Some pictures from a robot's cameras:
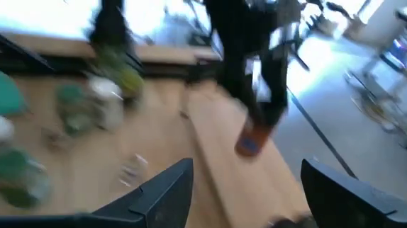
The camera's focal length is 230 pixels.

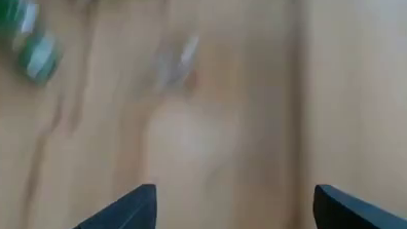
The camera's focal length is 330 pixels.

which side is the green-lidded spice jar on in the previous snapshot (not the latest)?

Left.

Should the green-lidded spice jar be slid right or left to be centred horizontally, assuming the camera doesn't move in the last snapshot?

Right.

